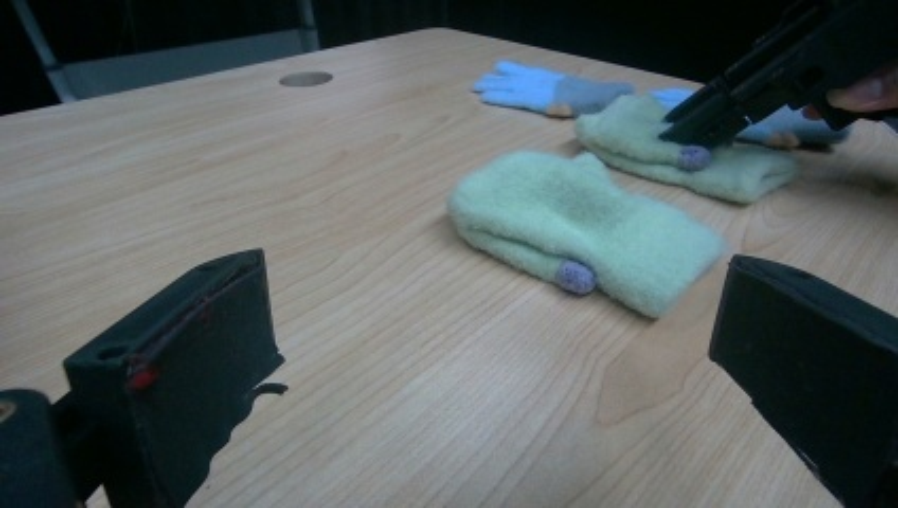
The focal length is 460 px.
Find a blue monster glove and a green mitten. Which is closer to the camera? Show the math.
Blue monster glove: pixel (522, 87), depth ≈ 37.9 cm
Green mitten: pixel (541, 210), depth ≈ 20.4 cm
Compare the depths: 20.4 < 37.9
Answer: green mitten
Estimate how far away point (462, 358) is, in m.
0.16
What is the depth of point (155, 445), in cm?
6.3
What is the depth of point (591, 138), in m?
0.28
